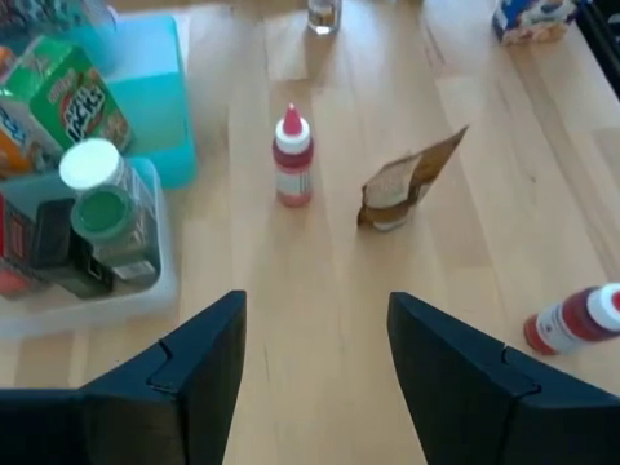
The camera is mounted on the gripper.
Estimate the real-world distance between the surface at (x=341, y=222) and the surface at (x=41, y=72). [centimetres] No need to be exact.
28 cm

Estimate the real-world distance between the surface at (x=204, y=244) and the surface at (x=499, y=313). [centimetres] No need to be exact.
27 cm

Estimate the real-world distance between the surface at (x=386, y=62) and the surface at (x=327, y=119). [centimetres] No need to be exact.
11 cm

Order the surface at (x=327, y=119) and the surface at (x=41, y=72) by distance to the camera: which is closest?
the surface at (x=41, y=72)

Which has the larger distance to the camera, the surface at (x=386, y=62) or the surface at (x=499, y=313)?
the surface at (x=386, y=62)

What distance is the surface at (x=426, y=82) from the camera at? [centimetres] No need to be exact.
48 cm

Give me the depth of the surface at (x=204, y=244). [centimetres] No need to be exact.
39 cm

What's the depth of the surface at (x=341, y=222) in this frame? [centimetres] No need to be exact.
40 cm

